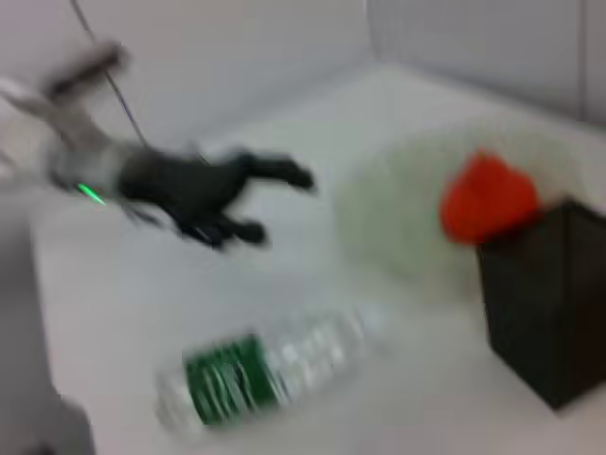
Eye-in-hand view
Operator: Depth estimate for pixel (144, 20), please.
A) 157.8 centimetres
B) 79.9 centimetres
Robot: B
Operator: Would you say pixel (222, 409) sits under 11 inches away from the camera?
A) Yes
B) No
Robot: B
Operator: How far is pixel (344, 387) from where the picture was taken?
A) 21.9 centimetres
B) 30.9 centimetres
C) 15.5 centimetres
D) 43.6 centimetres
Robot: D
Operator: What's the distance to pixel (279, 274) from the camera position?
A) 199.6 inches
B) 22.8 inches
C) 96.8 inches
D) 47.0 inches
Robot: B
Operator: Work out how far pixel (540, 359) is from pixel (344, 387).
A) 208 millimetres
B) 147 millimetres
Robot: B
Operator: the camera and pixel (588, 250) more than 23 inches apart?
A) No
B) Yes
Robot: A
